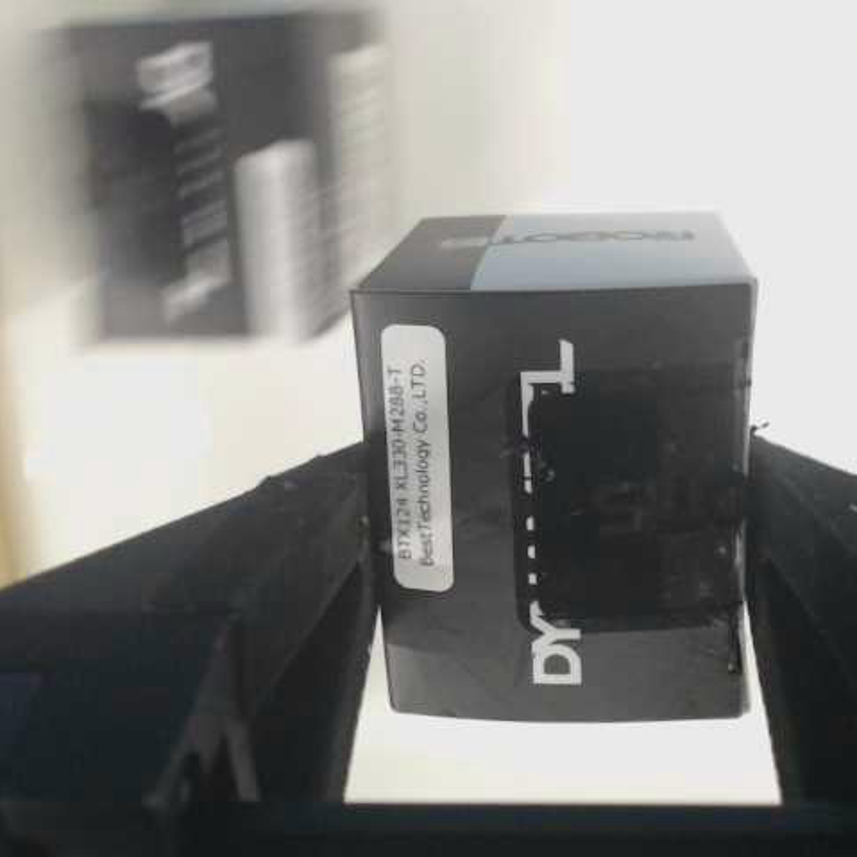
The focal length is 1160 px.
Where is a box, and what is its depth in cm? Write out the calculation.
Location: (555, 358)
Edges: (369, 466), (745, 466)
Size in the image = 745 - 369 = 376 px
Real size ≈ 4.2 cm
Distance = focal length · real size / size in the image = 1160 · 4.2 / 376 = 13.0 cm
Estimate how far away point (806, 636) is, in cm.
12.7
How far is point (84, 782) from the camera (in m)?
0.077
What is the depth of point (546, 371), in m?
0.125
